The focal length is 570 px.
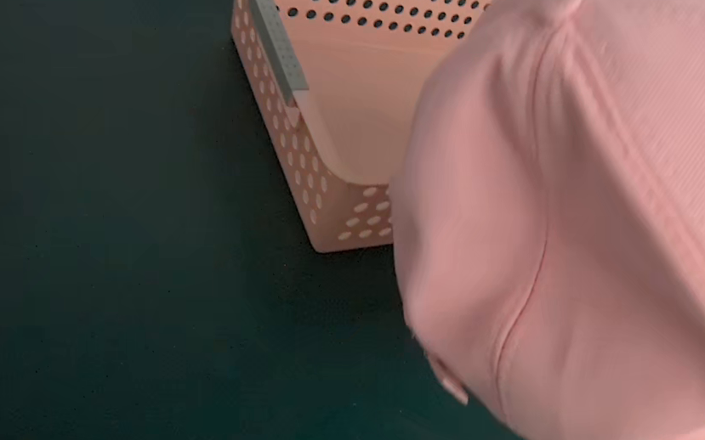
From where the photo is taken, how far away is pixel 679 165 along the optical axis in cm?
12.5

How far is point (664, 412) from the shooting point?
13.7 cm

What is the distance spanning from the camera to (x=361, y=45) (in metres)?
0.528

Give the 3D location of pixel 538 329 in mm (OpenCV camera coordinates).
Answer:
(55, 30, 160)

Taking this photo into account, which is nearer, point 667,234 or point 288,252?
point 667,234

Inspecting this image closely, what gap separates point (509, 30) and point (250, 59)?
321 millimetres

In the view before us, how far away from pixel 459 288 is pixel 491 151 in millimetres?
41

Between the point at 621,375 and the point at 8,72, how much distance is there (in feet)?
1.279

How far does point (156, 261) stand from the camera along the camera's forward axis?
36.3 cm

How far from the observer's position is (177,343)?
0.338 metres

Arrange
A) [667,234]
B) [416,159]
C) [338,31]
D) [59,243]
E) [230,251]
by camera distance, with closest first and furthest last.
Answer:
[667,234], [416,159], [59,243], [230,251], [338,31]

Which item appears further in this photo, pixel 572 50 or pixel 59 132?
pixel 59 132

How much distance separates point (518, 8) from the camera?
5.98 inches

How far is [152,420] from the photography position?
0.310 metres

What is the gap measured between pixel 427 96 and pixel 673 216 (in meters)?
0.081

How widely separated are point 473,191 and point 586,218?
0.035 m

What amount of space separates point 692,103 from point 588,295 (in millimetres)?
54

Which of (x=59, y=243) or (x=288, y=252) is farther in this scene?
(x=288, y=252)

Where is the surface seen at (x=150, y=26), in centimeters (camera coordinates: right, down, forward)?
(-12.9, -12.1, 46.7)

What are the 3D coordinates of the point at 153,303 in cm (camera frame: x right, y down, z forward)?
(-10.2, 4.5, 34.8)

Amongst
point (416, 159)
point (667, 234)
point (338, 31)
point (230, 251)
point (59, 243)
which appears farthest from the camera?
point (338, 31)

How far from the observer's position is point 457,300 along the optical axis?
0.578 feet

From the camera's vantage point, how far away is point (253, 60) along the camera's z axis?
1.460 feet
